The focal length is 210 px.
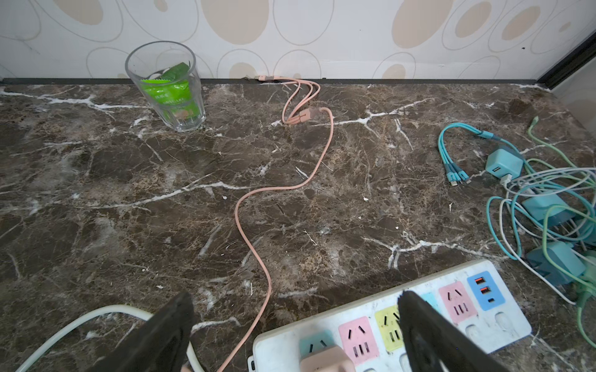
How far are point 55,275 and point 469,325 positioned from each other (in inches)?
18.13

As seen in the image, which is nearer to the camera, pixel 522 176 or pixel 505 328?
pixel 505 328

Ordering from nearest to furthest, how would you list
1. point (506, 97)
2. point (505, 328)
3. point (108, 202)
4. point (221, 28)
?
1. point (505, 328)
2. point (108, 202)
3. point (221, 28)
4. point (506, 97)

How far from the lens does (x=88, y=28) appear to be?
328 millimetres

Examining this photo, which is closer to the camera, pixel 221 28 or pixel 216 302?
pixel 216 302

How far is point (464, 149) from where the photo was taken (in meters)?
0.381

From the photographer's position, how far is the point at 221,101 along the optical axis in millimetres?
370

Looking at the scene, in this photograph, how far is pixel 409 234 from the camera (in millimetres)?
296

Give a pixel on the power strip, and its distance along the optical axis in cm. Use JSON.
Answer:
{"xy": [503, 325], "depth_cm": 23.0}

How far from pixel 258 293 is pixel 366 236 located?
157 millimetres

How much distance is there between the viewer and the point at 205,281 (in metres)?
0.245

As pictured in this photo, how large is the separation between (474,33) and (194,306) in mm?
666

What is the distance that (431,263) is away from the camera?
0.282 m

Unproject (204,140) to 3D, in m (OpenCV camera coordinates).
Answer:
(-0.145, -0.067, 0.330)

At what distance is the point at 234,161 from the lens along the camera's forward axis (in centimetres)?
31.9

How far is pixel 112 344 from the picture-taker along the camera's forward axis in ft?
0.693

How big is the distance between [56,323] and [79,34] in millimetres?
391

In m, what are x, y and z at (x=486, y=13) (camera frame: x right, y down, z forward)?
(0.364, -0.309, 0.396)
